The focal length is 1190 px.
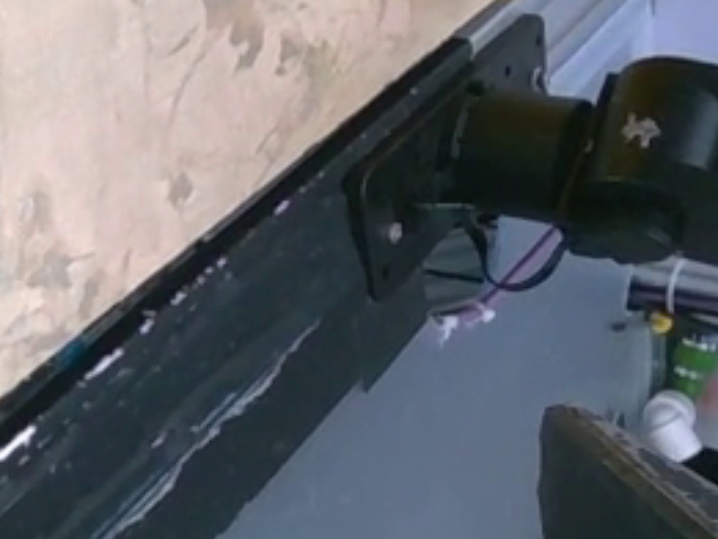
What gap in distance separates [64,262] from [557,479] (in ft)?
0.912

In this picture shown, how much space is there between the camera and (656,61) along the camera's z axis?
1.750 ft

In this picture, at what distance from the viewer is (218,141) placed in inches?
17.76

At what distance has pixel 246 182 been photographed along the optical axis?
0.472 metres

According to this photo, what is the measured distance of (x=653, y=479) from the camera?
0.116 metres

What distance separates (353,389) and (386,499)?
8.6 cm

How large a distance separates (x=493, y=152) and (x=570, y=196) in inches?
1.86

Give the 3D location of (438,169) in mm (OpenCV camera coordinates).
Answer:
(37, -49, 584)

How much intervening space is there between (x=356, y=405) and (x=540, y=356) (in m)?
0.239

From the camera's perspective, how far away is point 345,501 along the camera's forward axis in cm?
58.6

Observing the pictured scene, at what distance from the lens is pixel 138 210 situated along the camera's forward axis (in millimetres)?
417

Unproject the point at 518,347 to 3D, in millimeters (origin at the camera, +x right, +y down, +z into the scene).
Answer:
(97, 48, 749)

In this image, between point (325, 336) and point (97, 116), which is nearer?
point (97, 116)

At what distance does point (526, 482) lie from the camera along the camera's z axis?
0.814 meters

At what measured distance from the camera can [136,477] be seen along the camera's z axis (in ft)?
1.447

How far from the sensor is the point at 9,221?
1.193 feet

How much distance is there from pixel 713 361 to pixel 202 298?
0.718m

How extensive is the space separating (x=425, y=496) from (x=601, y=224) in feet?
0.698

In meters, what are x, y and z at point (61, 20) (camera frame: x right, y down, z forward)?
(-0.094, -0.079, 0.364)
